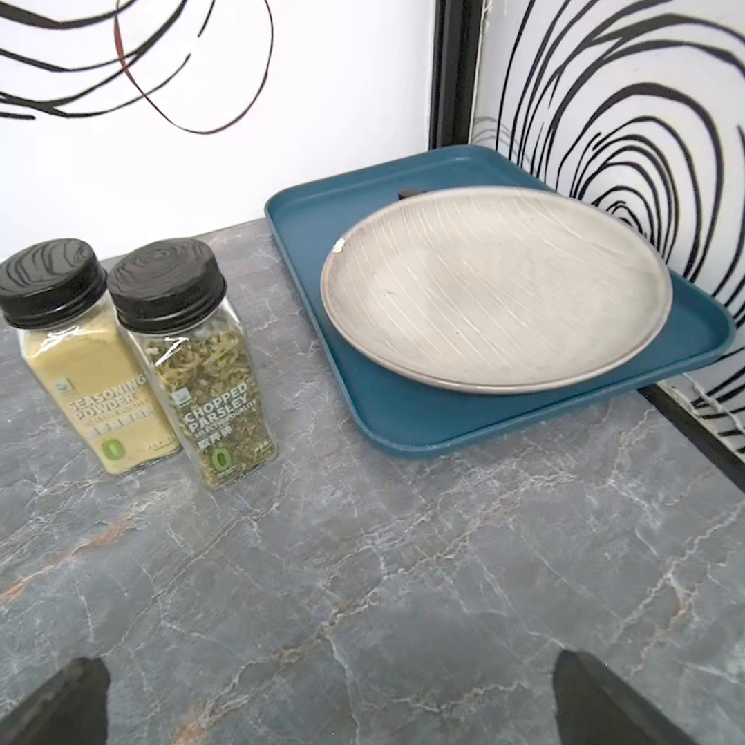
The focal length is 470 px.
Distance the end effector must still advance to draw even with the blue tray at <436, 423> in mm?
The blue tray at <436, 423> is 152 millimeters ahead.
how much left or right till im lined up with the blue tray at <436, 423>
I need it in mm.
52 millimeters to the right to line up with the blue tray at <436, 423>.
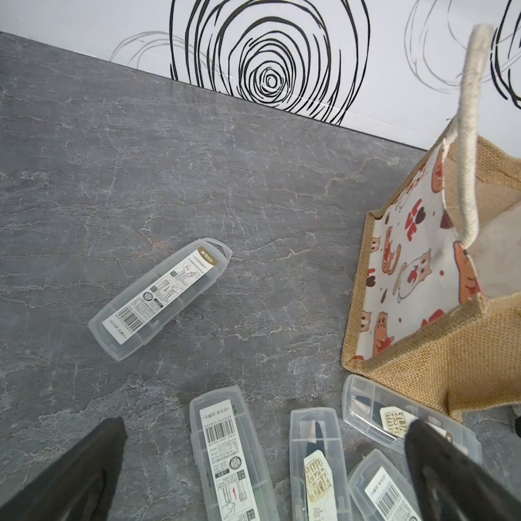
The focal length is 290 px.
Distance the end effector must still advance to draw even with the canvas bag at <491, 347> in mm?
The canvas bag at <491, 347> is 121 millimeters ahead.
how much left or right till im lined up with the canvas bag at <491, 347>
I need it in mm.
185 millimeters to the right to line up with the canvas bag at <491, 347>.
